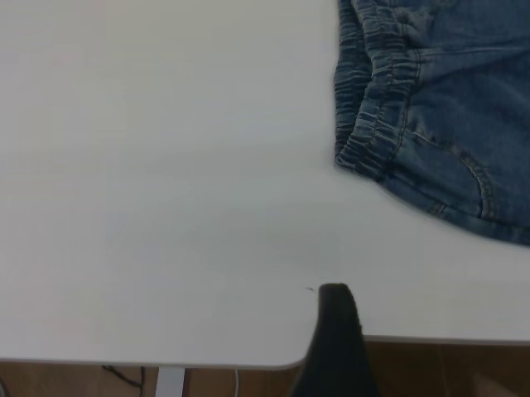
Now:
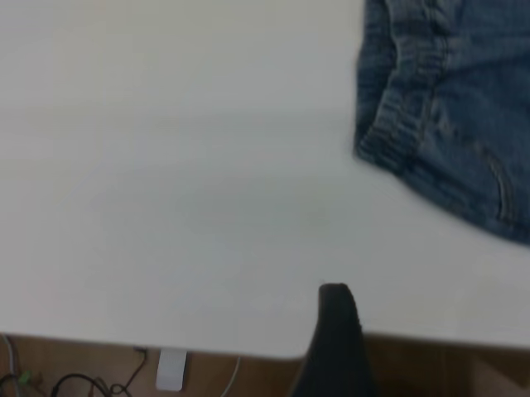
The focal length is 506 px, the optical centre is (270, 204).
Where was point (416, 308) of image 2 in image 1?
[408, 310]
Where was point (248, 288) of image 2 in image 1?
[241, 301]
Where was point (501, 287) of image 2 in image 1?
[489, 285]
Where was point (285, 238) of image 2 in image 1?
[274, 250]
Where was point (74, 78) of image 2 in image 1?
[60, 109]
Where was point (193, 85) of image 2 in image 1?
[177, 108]
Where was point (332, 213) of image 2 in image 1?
[319, 223]
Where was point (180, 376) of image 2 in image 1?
out of view
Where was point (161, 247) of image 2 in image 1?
[153, 266]
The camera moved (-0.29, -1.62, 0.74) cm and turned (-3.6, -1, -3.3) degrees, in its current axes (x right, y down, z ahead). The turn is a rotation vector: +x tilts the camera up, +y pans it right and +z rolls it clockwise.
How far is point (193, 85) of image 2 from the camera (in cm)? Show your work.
Match in image 1: (177, 108)
Lens distortion: small
With the camera's turn undone = (177, 108) rotated by (3.6, 1, 3.3) degrees = (191, 70)
Disparity in y = 70 - 85 = -15 px
Pixels from centre = 70 - 204 = -134 px
Depth = (focal length * move down - pixels from centre * move ahead) / disparity = (506 * (-1.62) - (-134) * 0.74) / (-15) = (-819.72 - (-99.16)) / (-15) = -720.56 / (-15) = 48.0 cm
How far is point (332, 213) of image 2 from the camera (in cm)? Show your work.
Match in image 1: (319, 223)
Lens distortion: small
With the camera's turn undone = (319, 223) rotated by (3.6, 1, 3.3) degrees = (328, 194)
Disparity in y = 194 - 213 = -19 px
Pixels from centre = 194 - 204 = -10 px
Depth = (focal length * move down - pixels from centre * move ahead) / disparity = (506 * (-1.62) - (-10) * 0.74) / (-19) = (-819.72 - (-7.4)) / (-19) = -812.32 / (-19) = 42.8 cm
